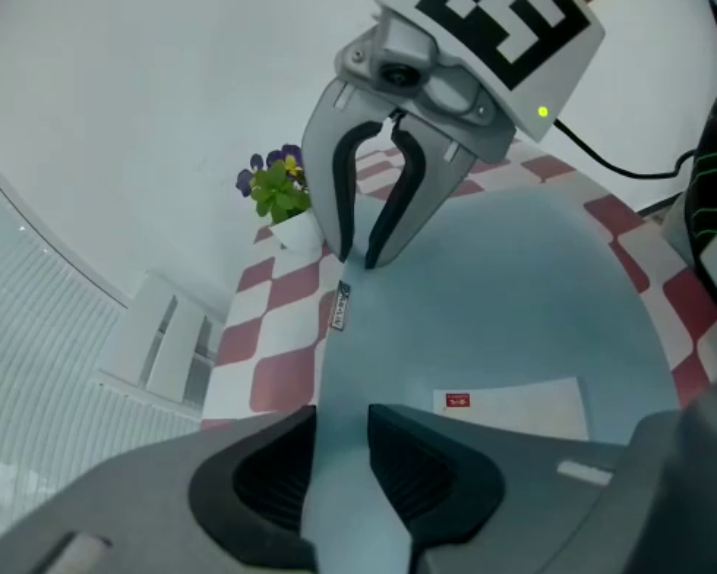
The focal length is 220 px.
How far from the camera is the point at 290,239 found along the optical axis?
31.9 cm

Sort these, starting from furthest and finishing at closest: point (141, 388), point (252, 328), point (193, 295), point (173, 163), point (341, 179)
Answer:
point (193, 295), point (173, 163), point (141, 388), point (252, 328), point (341, 179)

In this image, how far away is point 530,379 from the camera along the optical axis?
5.54 inches

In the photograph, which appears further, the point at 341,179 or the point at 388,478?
the point at 341,179

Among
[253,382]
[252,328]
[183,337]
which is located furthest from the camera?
[183,337]

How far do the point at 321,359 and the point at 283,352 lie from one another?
0.176 feet

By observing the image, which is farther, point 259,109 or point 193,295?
point 193,295

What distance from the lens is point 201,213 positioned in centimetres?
55.1

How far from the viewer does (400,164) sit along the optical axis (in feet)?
1.379

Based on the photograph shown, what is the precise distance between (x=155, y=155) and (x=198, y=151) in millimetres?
130

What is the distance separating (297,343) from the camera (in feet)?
0.781

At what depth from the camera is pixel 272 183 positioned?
0.246m

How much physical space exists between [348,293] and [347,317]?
0.054 ft

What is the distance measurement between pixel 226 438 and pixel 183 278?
2.665ft

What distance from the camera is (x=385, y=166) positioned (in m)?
0.440

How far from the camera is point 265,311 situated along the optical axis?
0.961 feet

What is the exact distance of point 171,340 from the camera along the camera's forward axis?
49.9 centimetres

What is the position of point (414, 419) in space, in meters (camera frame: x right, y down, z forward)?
(0.025, 0.055, 0.083)

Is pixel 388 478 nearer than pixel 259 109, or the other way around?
pixel 388 478

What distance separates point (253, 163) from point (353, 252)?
19.9 centimetres

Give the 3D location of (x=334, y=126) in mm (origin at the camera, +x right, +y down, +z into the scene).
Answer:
(-12, -88, 106)

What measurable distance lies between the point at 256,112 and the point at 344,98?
502 mm

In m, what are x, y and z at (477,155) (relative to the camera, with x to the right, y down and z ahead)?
(0.067, -0.073, 0.107)
